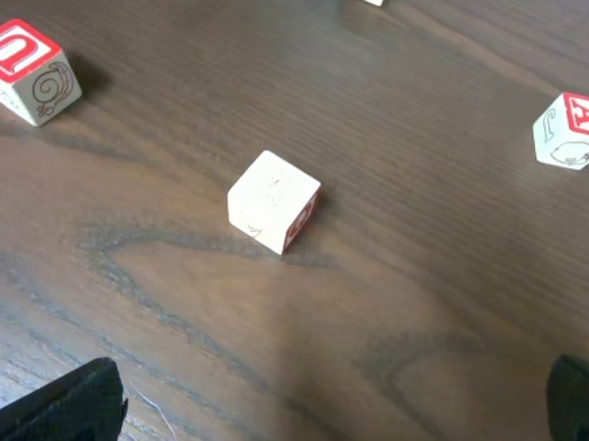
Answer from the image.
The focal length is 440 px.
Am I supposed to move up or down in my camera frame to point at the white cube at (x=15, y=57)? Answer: Up
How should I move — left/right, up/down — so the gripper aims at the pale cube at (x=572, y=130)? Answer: 13.3 cm right, 2.3 cm up
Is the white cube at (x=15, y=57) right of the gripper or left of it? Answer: Left
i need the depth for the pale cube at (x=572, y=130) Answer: About 23.9 cm
